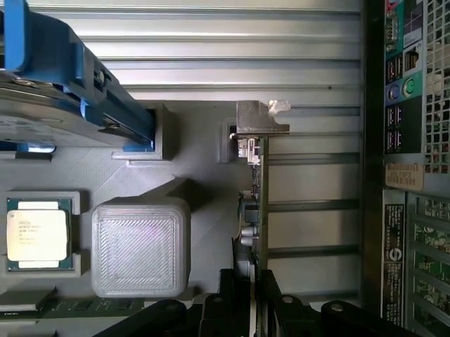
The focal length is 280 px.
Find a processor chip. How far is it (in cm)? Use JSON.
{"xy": [36, 232], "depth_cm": 19.8}
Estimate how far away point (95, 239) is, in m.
0.079
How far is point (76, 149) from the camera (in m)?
0.214
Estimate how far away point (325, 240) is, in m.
0.234
